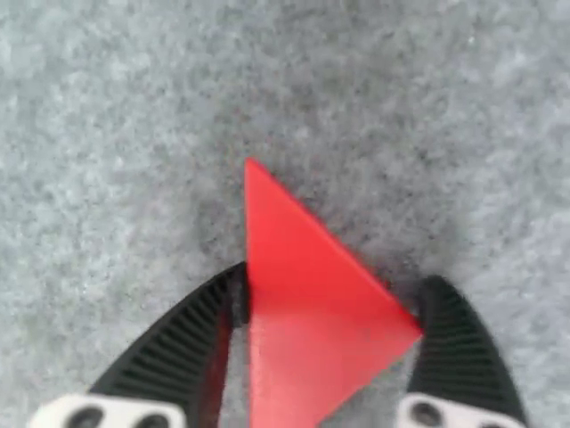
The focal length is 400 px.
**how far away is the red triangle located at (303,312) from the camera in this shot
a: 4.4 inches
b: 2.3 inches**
a

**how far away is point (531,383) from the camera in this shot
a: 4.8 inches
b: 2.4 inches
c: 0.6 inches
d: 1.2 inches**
a

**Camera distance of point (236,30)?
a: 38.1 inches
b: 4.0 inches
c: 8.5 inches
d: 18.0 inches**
b

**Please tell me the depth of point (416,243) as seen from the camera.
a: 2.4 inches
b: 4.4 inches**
b

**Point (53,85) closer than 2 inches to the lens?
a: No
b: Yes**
a

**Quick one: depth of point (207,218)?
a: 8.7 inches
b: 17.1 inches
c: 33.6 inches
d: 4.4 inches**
d

